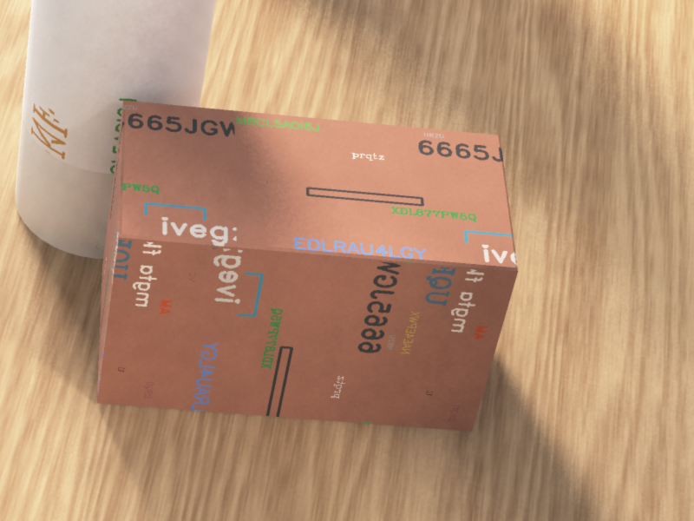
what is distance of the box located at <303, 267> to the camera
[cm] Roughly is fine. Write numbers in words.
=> Seventy-seven centimetres
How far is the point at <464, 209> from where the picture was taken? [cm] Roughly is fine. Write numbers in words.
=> Seventy-nine centimetres
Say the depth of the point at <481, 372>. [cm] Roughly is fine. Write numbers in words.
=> Eighty centimetres
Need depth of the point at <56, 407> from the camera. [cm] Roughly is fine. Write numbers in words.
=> Eighty centimetres
